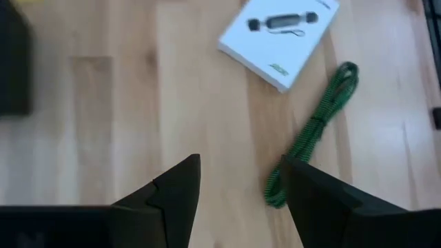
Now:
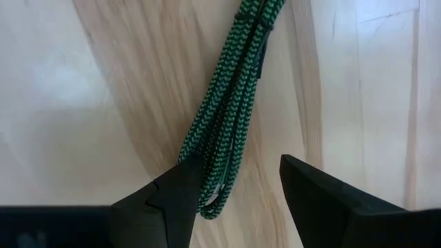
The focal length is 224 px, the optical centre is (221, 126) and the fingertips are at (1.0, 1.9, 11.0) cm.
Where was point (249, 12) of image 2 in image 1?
[318, 116]
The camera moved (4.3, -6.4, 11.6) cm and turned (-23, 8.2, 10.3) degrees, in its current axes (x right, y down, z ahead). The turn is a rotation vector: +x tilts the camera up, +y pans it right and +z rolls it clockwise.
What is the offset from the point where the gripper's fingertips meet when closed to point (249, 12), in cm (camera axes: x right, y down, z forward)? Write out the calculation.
Match in image 1: (318, 116)
Lens distortion: small
With the camera's turn undone = (318, 116) rotated by (23, -8.2, -10.3) degrees = (279, 6)
Disparity in x = 279 - 249 = 30 px
Pixels from centre = 279 - 221 = 58 px
Depth = (focal length * move right - pixels from centre * move ahead) / disparity = (224 * 4.3 - 58 * 11.6) / 30 = (963.2 - 672.8) / 30 = 290.4 / 30 = 9.7 cm
Right of the camera = (x - centre x) * depth / focal length = (249 - 221) * 9.7 / 224 = 1.2 cm
Down from the camera = (y - centre y) * depth / focal length = (12 - 126) * 9.7 / 224 = -4.9 cm
From the fingertips = (right, down, depth) - fingertips = (1.2, -4.9, 9.7) - (1.0, 1.9, 11.0) = (0.2, -6.8, -1.3) cm
Between the fingers? no
